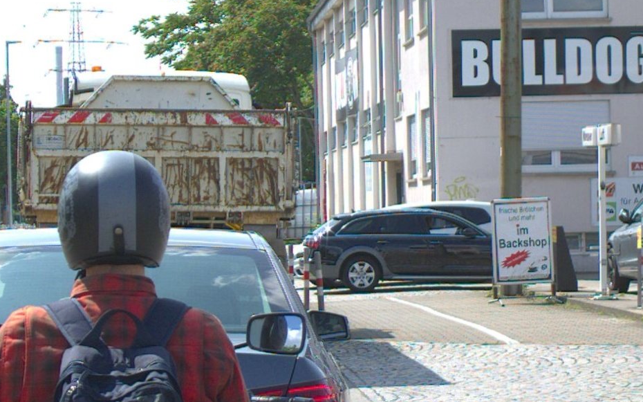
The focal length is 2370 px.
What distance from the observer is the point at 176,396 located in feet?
15.3

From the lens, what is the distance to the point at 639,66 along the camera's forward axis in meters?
50.0

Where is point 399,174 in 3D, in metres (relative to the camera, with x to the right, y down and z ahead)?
(2.10, -0.72, 63.87)

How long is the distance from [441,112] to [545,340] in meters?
27.6

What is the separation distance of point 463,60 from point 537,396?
104 ft

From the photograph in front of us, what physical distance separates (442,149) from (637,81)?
506 cm

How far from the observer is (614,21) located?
1969 inches

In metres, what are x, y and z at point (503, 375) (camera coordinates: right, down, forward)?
(1.62, 1.54, 21.18)

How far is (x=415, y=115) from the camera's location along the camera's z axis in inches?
2350

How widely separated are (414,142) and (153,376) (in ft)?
181

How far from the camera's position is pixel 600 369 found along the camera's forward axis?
21.3 meters

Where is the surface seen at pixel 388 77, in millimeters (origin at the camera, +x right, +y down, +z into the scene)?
(1900, -3436, 66922)

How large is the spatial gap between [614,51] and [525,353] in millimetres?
27203

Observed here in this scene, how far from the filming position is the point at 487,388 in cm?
1967

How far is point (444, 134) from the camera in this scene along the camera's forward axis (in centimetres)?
5291

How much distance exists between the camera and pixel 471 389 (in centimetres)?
1994

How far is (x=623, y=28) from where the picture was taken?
5001 cm
